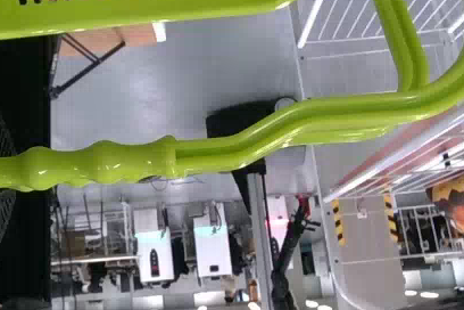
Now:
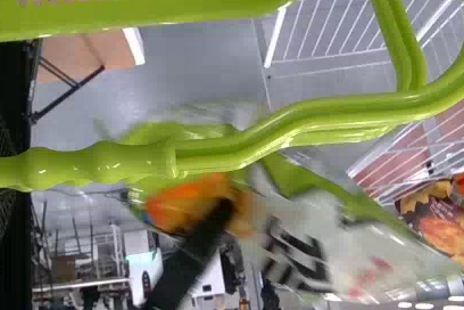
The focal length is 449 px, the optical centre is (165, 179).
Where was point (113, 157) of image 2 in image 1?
moved
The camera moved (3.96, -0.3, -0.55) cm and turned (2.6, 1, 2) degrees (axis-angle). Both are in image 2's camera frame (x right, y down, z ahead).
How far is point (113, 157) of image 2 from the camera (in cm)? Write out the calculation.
In image 1: it moved, so can't triangulate
Depth ≈ 14.4 cm
